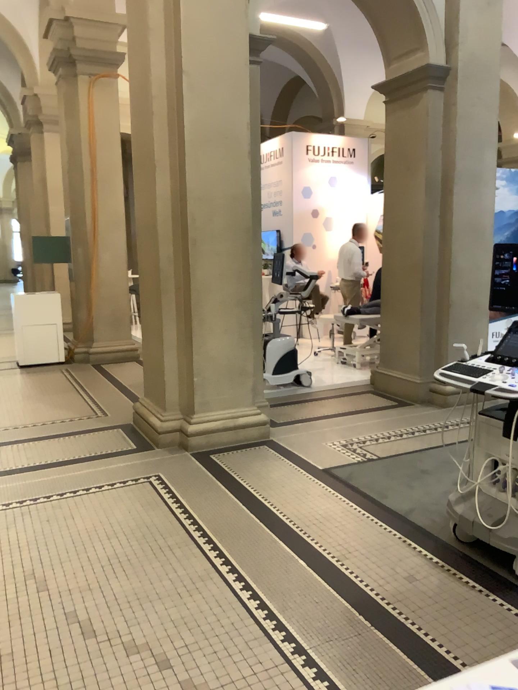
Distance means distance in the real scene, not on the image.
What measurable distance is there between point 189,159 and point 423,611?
10.9ft

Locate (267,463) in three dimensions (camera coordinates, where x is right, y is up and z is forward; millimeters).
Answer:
(51, -874, 4176)

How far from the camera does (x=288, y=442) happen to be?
461 centimetres

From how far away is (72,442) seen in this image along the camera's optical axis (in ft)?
15.2

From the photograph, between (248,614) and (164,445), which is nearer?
(248,614)

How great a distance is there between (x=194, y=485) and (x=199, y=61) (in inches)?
119

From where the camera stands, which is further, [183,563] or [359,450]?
[359,450]

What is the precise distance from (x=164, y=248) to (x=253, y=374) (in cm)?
125

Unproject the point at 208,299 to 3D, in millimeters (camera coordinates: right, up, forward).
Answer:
(-408, 342, 4500)

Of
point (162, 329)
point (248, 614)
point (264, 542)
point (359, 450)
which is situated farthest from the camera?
point (162, 329)

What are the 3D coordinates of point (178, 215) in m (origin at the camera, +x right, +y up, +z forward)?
(-0.62, 0.96, 4.33)

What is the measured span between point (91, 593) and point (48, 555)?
46 cm

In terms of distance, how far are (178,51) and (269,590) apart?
364cm

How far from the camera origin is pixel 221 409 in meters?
4.70

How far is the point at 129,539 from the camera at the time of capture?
312 centimetres

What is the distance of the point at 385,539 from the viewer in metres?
3.08

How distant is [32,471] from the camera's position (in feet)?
13.4

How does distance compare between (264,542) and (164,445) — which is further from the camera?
(164,445)

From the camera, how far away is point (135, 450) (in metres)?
4.49

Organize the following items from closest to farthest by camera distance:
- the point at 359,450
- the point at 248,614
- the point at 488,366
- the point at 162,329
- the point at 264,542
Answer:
the point at 248,614, the point at 488,366, the point at 264,542, the point at 359,450, the point at 162,329

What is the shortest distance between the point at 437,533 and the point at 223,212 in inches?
107

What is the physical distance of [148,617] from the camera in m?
2.46

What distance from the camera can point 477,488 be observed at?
296cm
